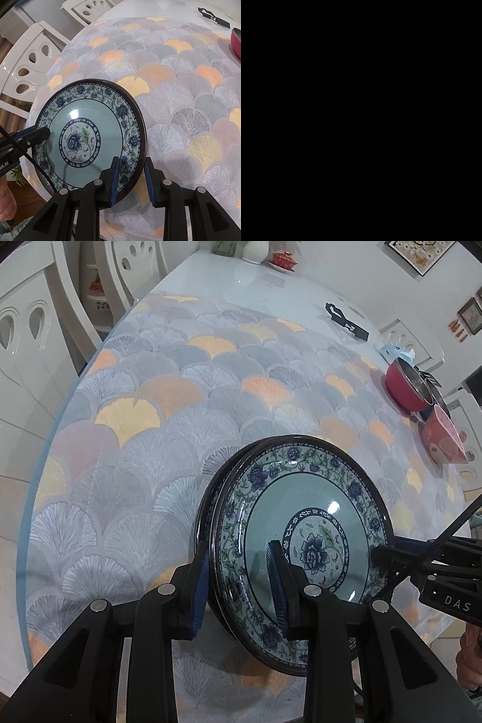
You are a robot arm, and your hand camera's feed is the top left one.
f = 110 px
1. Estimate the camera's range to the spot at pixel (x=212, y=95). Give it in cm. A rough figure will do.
13 centimeters.
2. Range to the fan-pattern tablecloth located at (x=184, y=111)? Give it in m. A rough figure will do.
0.14 meters.
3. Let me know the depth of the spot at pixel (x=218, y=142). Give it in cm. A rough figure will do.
11 centimeters.
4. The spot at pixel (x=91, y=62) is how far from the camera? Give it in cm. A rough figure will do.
21 centimeters.
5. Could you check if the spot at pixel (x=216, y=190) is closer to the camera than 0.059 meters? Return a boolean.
False
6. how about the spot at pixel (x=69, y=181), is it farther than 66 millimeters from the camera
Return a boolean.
True
